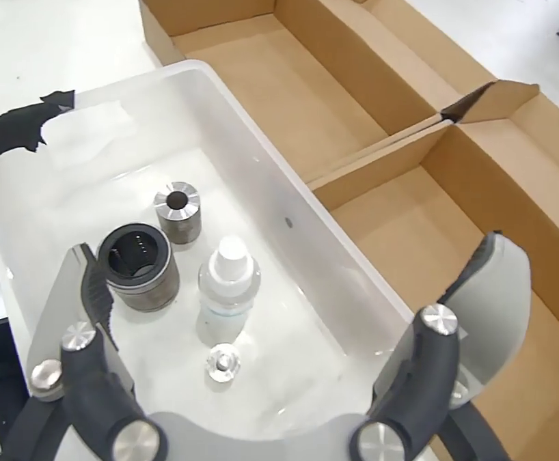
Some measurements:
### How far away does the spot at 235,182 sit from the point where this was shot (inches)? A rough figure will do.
13 inches

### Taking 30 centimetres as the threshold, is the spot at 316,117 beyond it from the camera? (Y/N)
Y

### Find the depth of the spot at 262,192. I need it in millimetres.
293 millimetres

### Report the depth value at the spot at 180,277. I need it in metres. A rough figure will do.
0.30 metres

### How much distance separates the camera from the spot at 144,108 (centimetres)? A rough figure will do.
28 centimetres

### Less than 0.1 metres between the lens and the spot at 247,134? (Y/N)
N

